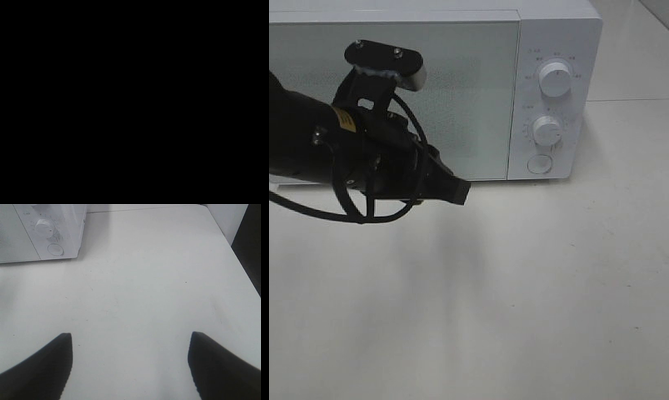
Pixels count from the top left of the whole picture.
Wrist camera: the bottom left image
finger-to-microwave at 24,237 gap:
44.5 centimetres
